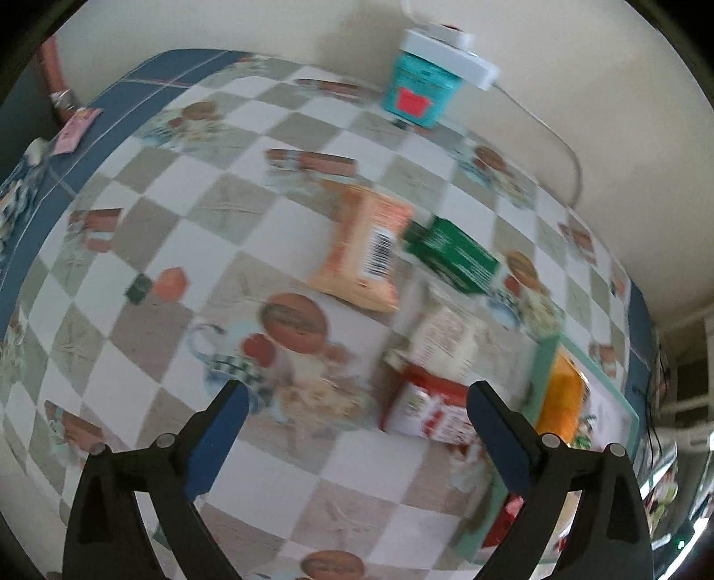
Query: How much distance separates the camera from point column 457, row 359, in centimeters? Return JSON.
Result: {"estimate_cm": 19.3}
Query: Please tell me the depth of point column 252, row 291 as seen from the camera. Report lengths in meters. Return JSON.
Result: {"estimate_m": 0.194}
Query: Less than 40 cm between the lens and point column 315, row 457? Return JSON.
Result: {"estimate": true}
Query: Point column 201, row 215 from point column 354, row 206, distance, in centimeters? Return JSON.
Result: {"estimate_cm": 13.2}
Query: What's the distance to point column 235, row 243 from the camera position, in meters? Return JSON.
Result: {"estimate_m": 0.201}
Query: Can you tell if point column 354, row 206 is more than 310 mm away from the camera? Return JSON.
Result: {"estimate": false}
